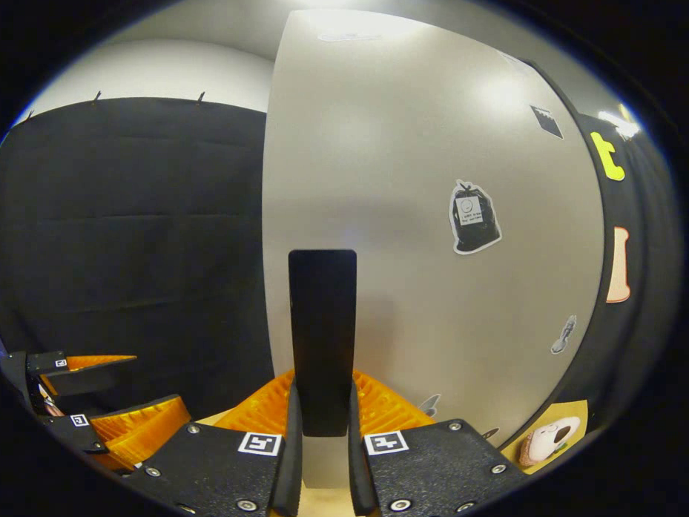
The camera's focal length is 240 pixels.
Q1. Let me know whether the surface at (376, 181) is farther from the camera than 5 inches. Write 1 for yes and 0 for no.
A1. 1

Q2. Is the surface at (420, 268) set back farther from the camera than the surface at (248, 113)? Write 1 for yes and 0 for no.
A2. 0

Q3. Does the camera see the surface at (217, 392) from a shorter distance than the surface at (322, 275)? Write 1 for yes and 0 for no.
A3. 0

Q4. how far away is the surface at (426, 282) from the camera in this shot
Give it in inches. Digits only.
A4. 6.5

Q5. Judging from the image, how far is the surface at (420, 268) from the surface at (376, 181), in inches? Digits only.
A5. 3.2

Q6. Please tell me the depth of the surface at (470, 376) as seen from the camera. Give it in inches. Digits only.
A6. 6.2

